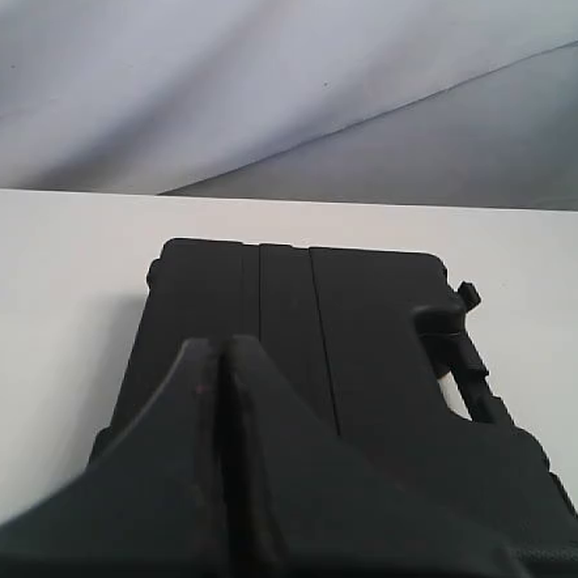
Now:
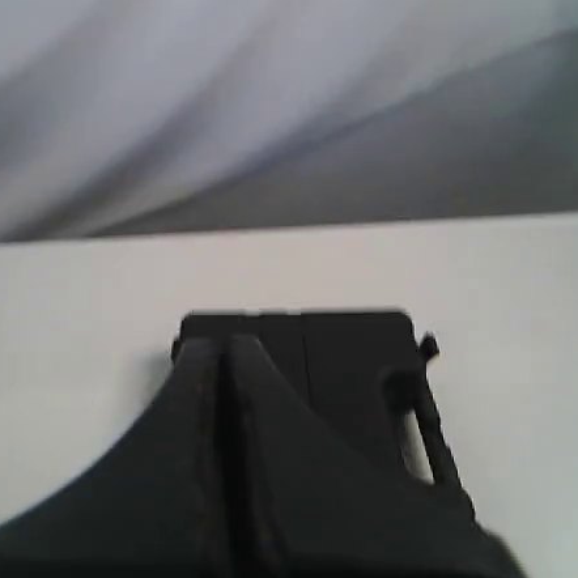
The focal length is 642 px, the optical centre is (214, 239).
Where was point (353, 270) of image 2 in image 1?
[365, 238]
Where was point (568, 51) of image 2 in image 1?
out of view
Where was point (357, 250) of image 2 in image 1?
[369, 221]
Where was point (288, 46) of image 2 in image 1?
[300, 26]
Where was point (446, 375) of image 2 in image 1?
[482, 340]
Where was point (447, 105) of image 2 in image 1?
[464, 111]
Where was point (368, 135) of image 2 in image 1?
[377, 136]
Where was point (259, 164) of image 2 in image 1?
[258, 157]
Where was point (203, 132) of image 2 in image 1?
[200, 114]
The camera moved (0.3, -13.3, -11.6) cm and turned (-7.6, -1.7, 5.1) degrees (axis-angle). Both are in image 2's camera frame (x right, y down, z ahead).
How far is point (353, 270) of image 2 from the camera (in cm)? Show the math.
In image 1: (365, 238)
Lens distortion: small
With the camera's turn undone = (365, 238) rotated by (7.6, 1.7, -5.1) degrees = (382, 137)
Disparity in y = 137 − 270 = -133 px
Pixels from centre = 137 − 239 = -102 px
Depth = (focal length × move down − pixels from centre × move ahead) ÷ disparity = (642 × (-13.3) − (-102) × (-11.6)) ÷ (-133) = (-8538.6 − 1183.2) ÷ (-133) = -9721.8 ÷ (-133) = 73.1 cm
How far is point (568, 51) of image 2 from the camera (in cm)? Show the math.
In image 1: out of view, so can't triangulate
Depth ≈ 98.1 cm
